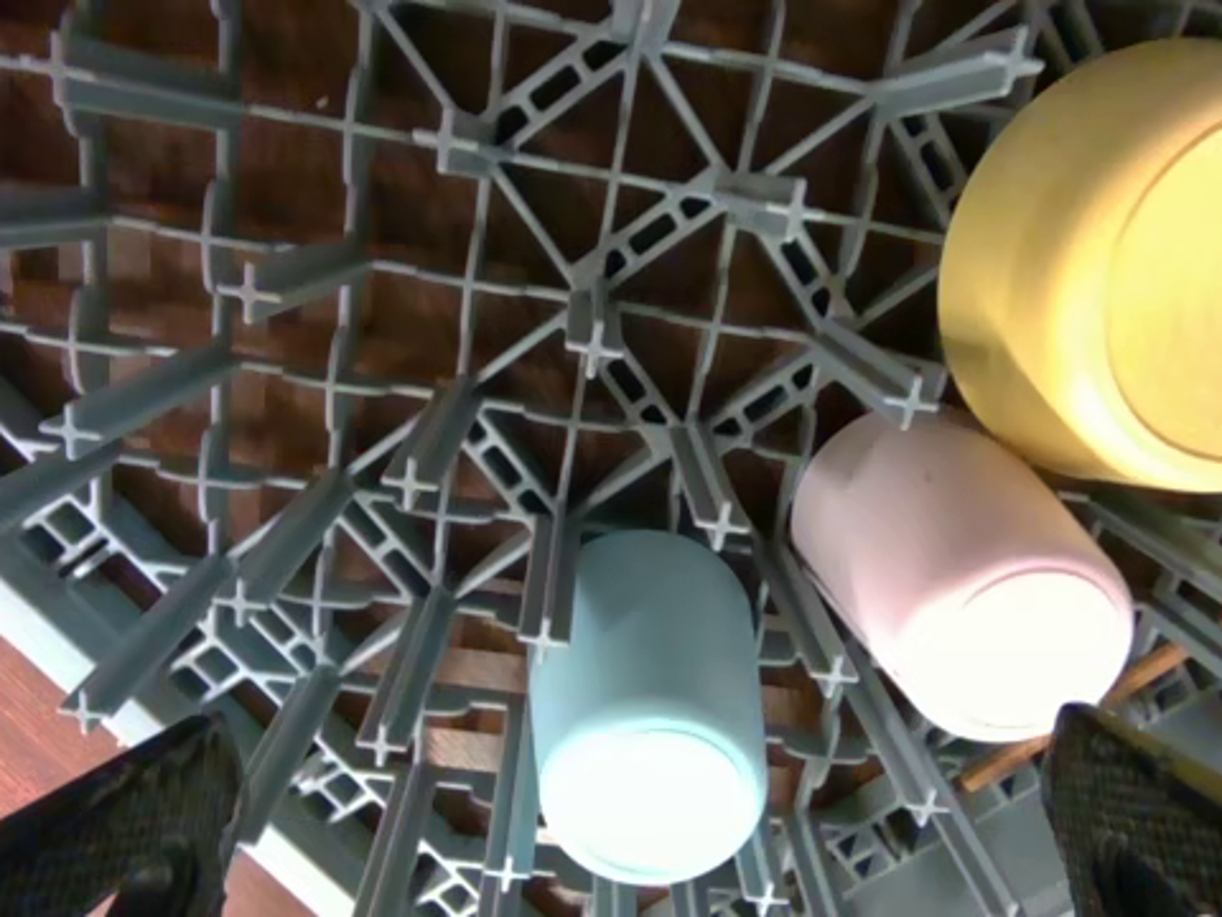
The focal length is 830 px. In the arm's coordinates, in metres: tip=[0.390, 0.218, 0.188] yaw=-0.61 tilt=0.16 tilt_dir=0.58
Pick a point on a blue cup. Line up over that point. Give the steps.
Blue cup: pixel (647, 714)
Going straight down, the gripper lands at: (614, 399)
Offset right in the image: about 0.006 m
Offset up in the image: about -0.056 m
Image right, in the arm's axes = (cos(yaw), sin(yaw)) = (cos(-0.61), sin(-0.61)) = (0.820, -0.573)
Image up, in the arm's axes = (-sin(yaw), cos(yaw)) = (0.573, 0.820)
Move = offset right * image right + offset up * image up = 0.006 * (0.820, -0.573) + (-0.056) * (0.573, 0.820) = (-0.027, -0.049) m
New position = tip + move = (0.390, 0.218) + (-0.027, -0.049) = (0.363, 0.169) m
Length of the move = sqrt((-0.027)^2 + (-0.049)^2) = 0.056 m
Already lined up (within 0.02 m)? 0.056 >= 0.02, so no
